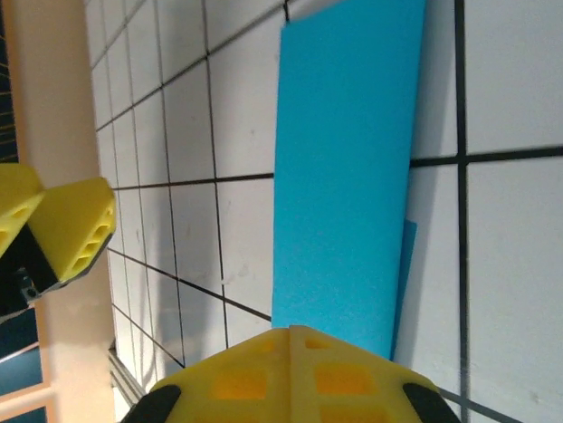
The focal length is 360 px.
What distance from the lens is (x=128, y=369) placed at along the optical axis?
590 mm

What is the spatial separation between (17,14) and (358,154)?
0.699 metres

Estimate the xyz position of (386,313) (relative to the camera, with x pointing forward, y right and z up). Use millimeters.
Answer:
(173, 51, -50)

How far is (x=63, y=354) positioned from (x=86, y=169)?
338 mm

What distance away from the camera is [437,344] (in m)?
0.155

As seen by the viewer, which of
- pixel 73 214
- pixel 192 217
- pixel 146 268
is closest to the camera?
pixel 73 214

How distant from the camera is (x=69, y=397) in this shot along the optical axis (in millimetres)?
648

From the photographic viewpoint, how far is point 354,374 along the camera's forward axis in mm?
70

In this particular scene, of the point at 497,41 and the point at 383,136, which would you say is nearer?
the point at 497,41

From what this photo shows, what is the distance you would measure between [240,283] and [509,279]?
0.631 feet

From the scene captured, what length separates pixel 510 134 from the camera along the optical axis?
126mm

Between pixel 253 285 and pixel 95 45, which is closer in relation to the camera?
pixel 253 285

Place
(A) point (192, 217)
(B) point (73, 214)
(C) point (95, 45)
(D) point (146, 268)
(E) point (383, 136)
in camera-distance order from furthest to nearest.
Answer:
(C) point (95, 45)
(D) point (146, 268)
(A) point (192, 217)
(B) point (73, 214)
(E) point (383, 136)

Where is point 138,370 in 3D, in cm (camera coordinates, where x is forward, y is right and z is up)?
(54.4, -22.1, -24.4)

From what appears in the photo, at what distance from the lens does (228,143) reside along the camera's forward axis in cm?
27.4

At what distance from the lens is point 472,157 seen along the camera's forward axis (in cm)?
13.7

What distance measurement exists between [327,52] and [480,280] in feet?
0.434

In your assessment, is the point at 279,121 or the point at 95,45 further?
the point at 95,45

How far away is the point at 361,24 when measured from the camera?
0.557ft

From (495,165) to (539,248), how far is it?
0.107 feet

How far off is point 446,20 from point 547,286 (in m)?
0.106

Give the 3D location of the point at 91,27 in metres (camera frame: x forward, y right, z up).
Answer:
(0.567, -0.303, 0.293)

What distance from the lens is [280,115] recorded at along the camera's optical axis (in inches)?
8.78
